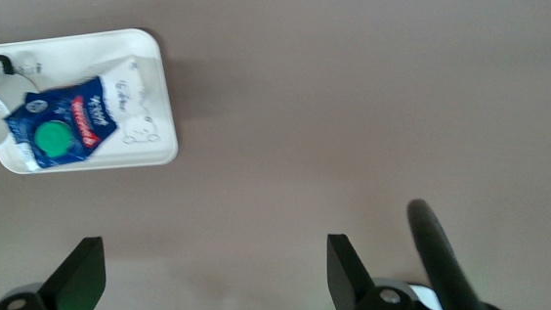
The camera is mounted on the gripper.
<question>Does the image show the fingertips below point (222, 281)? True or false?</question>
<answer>false</answer>
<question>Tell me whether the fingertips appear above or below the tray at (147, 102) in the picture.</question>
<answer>below</answer>
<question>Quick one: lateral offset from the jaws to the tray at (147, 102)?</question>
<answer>left: 12.9 centimeters</answer>
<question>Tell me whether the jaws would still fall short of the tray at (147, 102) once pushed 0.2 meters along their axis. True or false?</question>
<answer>true</answer>
